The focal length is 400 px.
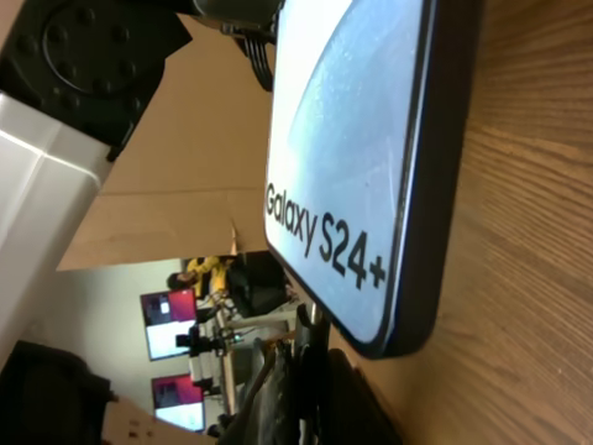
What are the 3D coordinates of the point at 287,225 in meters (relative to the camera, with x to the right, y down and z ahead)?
(-0.002, 0.001, 0.099)

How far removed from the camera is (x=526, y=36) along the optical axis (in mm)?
244

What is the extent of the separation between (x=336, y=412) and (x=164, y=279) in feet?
12.099

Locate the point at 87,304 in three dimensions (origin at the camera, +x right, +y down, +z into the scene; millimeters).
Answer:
(-1772, 698, 3498)

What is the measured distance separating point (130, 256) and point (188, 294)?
2613 mm

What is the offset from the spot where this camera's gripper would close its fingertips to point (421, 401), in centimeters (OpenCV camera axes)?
(12.3, 14.8, 30.7)

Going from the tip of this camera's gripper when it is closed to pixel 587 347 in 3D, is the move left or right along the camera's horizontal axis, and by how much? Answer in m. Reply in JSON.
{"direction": "right", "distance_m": 0.164}

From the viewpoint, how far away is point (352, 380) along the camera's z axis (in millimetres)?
75

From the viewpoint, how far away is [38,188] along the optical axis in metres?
0.194

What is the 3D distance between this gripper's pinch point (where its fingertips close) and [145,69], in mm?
152

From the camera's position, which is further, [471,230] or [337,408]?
[471,230]

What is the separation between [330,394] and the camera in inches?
2.74

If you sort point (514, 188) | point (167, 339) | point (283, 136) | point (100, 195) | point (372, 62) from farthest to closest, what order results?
1. point (167, 339)
2. point (100, 195)
3. point (514, 188)
4. point (283, 136)
5. point (372, 62)

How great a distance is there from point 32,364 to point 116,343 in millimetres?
3679

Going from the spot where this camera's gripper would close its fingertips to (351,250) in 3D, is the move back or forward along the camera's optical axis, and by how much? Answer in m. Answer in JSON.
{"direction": "back", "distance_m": 0.029}

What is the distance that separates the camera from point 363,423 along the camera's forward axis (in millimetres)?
60

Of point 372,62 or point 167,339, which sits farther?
point 167,339

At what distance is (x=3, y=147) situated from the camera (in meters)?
0.183

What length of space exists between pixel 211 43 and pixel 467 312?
0.687 metres

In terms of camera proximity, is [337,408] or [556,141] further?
[556,141]

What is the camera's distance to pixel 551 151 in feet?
0.769

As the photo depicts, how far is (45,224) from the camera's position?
0.201 m

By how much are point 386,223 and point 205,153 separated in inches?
31.76

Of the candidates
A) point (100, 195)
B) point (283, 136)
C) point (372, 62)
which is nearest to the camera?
point (372, 62)

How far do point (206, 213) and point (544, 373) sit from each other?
713mm

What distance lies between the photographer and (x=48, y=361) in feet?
0.986

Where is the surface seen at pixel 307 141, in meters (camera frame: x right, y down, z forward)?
(0.002, -0.018, 0.088)
